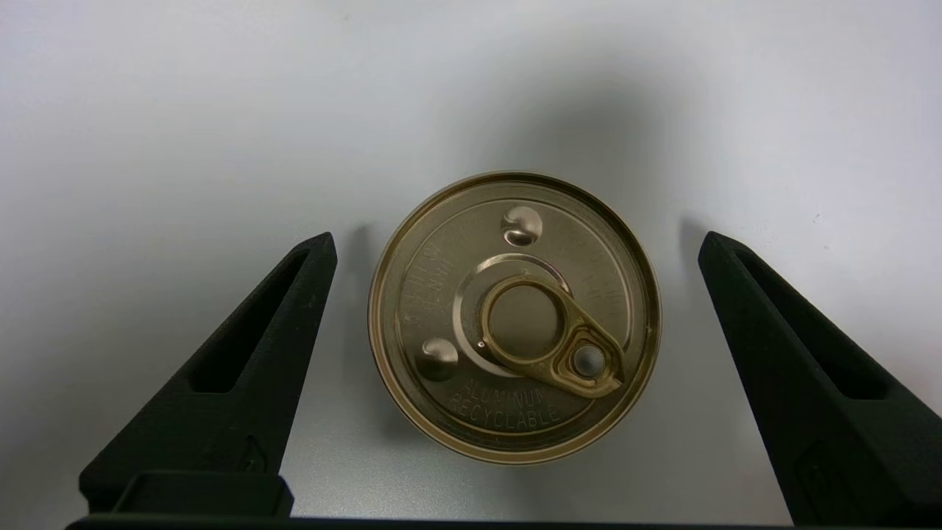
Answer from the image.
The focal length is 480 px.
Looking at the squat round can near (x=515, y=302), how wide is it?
6.8 cm

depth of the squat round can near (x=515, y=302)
11.3 cm

